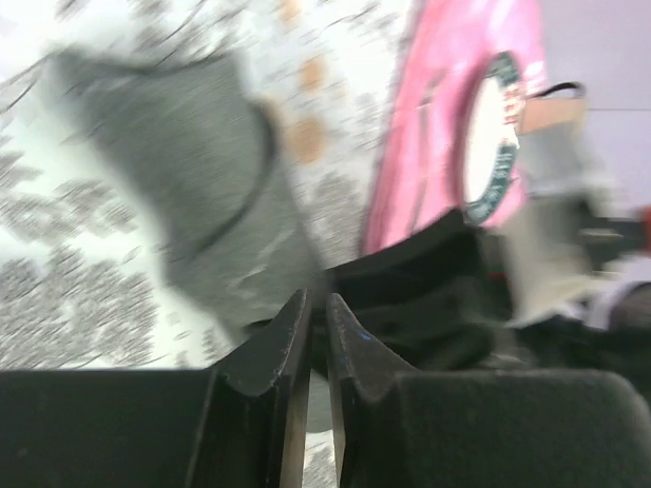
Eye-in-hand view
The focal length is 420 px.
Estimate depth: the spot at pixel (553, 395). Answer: Looks like 1.3 in.
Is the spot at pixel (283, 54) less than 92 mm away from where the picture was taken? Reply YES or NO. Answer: NO
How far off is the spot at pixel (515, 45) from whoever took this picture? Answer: About 20.2 in from the camera.
